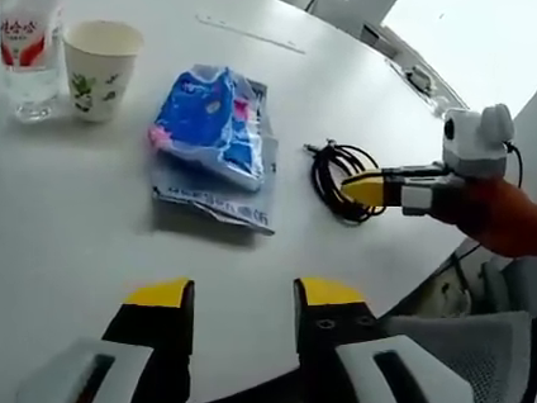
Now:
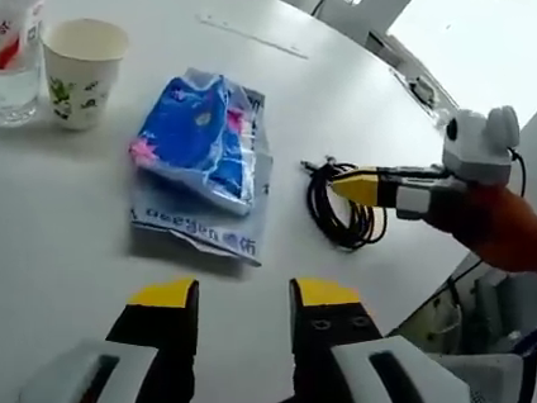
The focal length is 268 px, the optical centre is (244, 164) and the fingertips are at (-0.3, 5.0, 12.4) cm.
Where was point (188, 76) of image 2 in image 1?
[195, 71]
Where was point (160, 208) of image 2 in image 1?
[179, 185]
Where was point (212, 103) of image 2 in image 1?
[220, 93]
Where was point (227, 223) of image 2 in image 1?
[240, 198]
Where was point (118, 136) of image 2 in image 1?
[134, 127]
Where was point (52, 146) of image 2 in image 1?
[73, 138]
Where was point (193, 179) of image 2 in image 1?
[209, 158]
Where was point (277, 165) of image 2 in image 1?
[282, 148]
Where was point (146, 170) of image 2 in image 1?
[165, 152]
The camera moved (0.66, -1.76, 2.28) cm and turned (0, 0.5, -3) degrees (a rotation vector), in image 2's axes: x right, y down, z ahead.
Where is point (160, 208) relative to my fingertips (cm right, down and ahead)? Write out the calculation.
Match in image 1: (179, 185)
Lens distortion: too large to triangulate
Estimated depth ~ 18.6 cm
Right of the camera ~ -6.1 cm
Down from the camera ~ 3.2 cm
From the fingertips = (right, down, depth) - fingertips = (-6.1, 3.2, 18.6) - (-0.3, 5.0, 12.4) = (-5.8, -1.8, 6.2) cm
Would closing now pinch that exact spot? no
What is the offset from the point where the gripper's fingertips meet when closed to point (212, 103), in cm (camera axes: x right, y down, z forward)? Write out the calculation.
Match in image 1: (220, 93)
Lens distortion: too large to triangulate
Estimated depth ~ 25.4 cm
Right of the camera ~ -3.2 cm
Down from the camera ~ -5.9 cm
From the fingertips = (right, down, depth) - fingertips = (-3.2, -5.9, 25.4) - (-0.3, 5.0, 12.4) = (-2.9, -10.9, 13.0) cm
Would closing now pinch that exact spot? no
